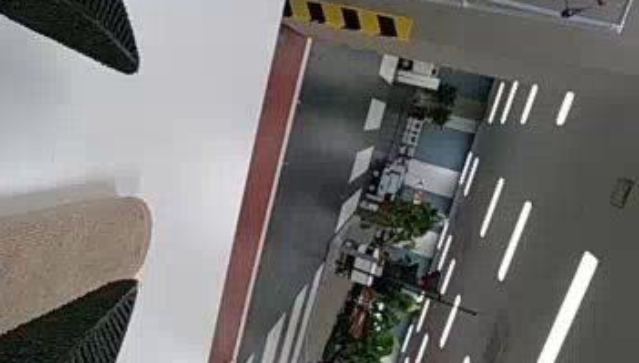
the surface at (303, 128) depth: 3.62 metres
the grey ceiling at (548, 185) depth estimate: 5.40 metres
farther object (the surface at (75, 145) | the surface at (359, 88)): The surface at (359, 88)
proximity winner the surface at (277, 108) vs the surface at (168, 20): The surface at (168, 20)
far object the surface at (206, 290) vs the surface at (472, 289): The surface at (472, 289)
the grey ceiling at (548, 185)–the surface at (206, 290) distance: 5.81 metres
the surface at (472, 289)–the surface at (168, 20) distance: 8.16 metres
